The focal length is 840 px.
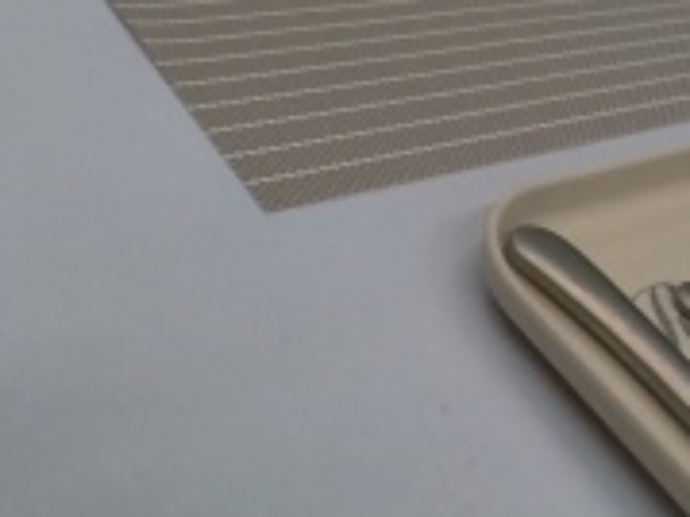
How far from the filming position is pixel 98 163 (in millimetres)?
224

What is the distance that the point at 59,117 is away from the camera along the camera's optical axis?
0.772 feet

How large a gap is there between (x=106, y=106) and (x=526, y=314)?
5.31 inches

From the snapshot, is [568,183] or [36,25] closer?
[568,183]

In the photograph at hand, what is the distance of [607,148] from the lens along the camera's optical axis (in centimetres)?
28.7

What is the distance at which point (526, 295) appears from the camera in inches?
8.40

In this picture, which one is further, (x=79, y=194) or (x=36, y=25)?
(x=36, y=25)

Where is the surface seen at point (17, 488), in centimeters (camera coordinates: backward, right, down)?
(-15.2, -6.1, 4.3)

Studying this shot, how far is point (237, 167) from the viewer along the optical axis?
0.774 ft

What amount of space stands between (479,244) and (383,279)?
0.113 ft

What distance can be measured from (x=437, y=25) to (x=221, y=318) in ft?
0.601

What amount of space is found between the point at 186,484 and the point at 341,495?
3.0 centimetres

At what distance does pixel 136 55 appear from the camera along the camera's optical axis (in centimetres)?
26.7

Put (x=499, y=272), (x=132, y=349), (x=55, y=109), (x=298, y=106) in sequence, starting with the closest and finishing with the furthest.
(x=132, y=349) → (x=499, y=272) → (x=55, y=109) → (x=298, y=106)

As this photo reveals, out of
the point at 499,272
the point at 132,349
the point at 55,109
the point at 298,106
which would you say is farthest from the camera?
the point at 298,106

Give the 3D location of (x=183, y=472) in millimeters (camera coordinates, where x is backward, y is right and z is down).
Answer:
(-162, -32, 42)

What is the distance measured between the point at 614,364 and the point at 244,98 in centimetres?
13.6

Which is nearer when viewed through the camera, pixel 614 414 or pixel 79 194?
pixel 614 414

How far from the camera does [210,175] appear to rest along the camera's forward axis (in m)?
0.230

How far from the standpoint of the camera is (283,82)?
27.4 cm

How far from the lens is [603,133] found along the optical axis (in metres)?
0.293

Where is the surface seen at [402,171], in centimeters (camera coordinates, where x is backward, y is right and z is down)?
(-25.2, 1.7, -2.6)

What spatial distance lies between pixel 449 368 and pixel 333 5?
0.177 metres
